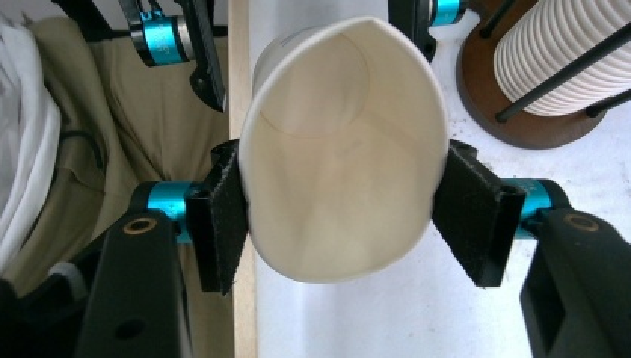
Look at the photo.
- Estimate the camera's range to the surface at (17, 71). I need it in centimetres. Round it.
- 26 centimeters
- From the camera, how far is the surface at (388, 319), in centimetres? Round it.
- 21 centimeters
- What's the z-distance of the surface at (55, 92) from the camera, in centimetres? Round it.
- 29 centimeters
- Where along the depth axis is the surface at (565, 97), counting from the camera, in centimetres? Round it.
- 20 centimeters
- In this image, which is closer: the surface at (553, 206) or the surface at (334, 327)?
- the surface at (553, 206)
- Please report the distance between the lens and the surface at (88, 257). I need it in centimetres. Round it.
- 6 centimeters
